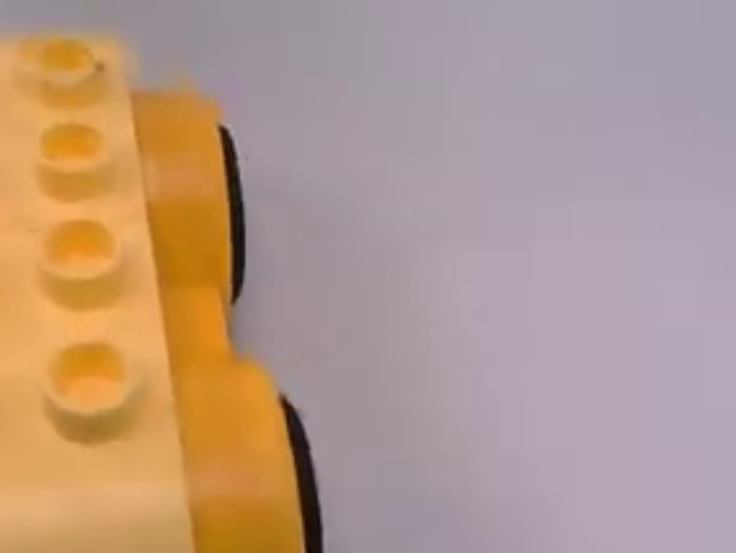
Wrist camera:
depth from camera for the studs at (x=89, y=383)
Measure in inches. Roughly 3.6 inches from the viewpoint.
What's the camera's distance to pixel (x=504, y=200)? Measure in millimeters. 180 millimeters.
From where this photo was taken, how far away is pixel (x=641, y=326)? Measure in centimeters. 16.5 centimeters from the camera.
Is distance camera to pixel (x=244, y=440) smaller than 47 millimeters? no
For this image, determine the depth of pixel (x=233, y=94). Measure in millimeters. 189 millimeters from the camera.
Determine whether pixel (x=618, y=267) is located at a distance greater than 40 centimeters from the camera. no
